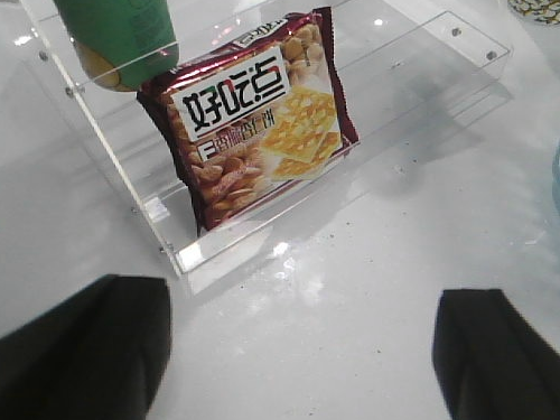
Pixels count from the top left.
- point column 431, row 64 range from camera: 0.52 m.
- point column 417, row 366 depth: 0.36 m.
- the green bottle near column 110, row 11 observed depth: 0.33 m.
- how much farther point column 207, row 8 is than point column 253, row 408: 0.25 m.
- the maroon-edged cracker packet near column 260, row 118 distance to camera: 0.38 m.
